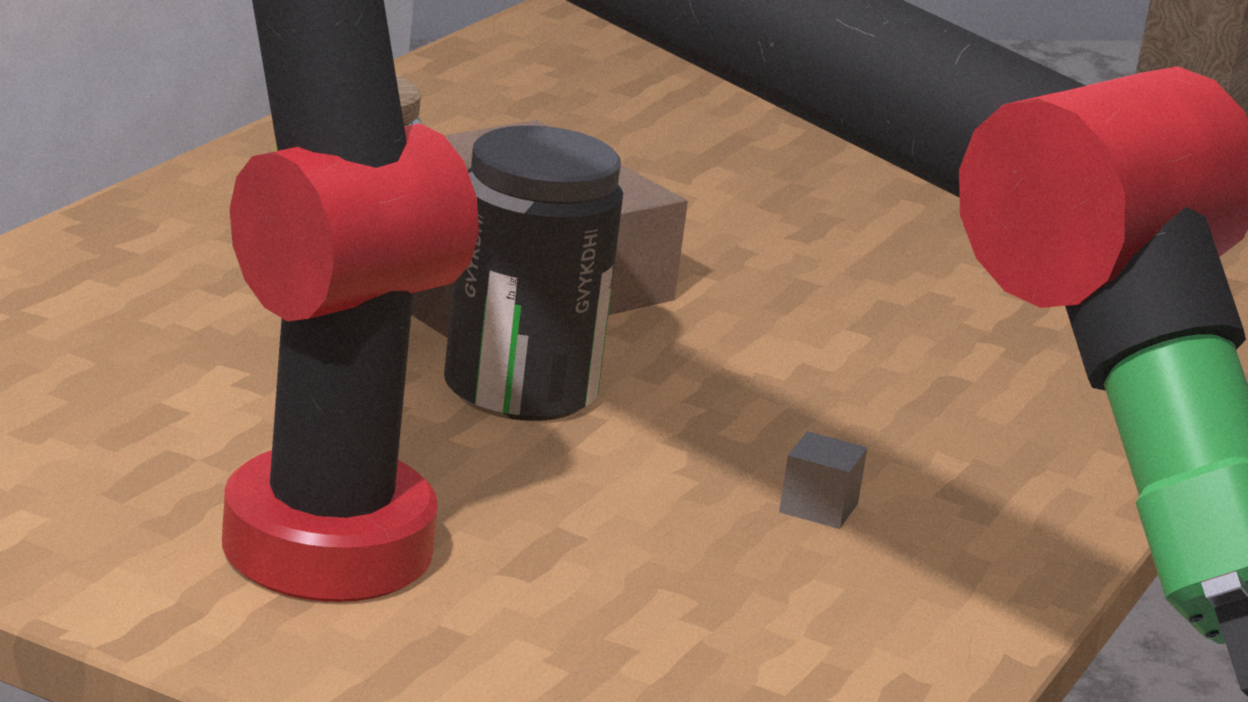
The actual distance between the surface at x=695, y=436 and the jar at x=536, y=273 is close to 0.13 meters.
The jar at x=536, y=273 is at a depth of 1.44 meters.
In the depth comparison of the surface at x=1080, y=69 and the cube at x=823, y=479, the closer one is the cube at x=823, y=479.
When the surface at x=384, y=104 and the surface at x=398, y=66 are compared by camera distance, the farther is the surface at x=398, y=66.
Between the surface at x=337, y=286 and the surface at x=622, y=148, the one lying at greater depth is the surface at x=622, y=148.
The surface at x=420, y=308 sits 1.58 meters from the camera.
